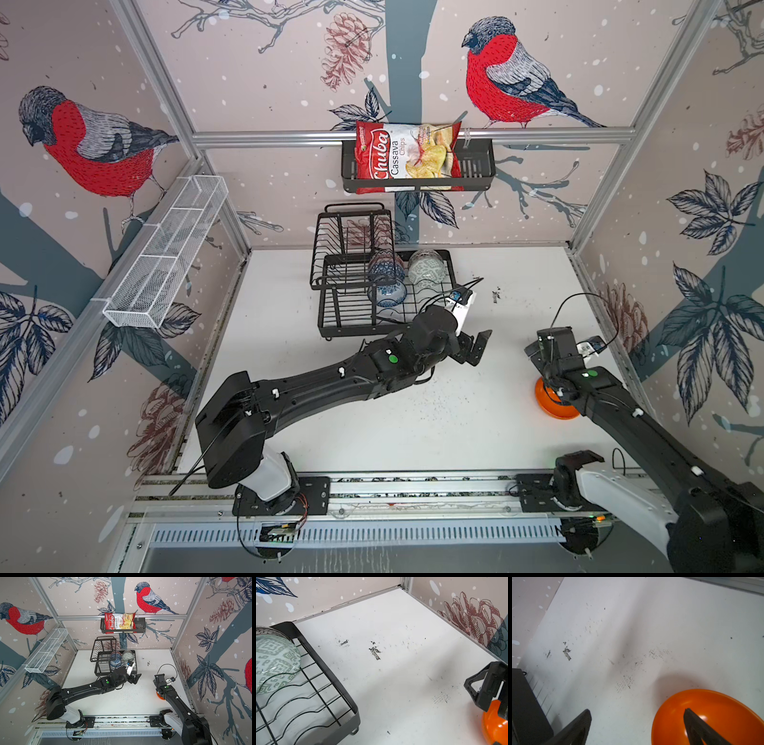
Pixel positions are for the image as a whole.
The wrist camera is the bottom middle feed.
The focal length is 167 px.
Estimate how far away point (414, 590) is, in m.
0.751
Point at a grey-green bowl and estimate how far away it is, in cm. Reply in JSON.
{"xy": [259, 663], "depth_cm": 34.6}
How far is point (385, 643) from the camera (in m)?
0.489
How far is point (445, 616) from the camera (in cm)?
68.4
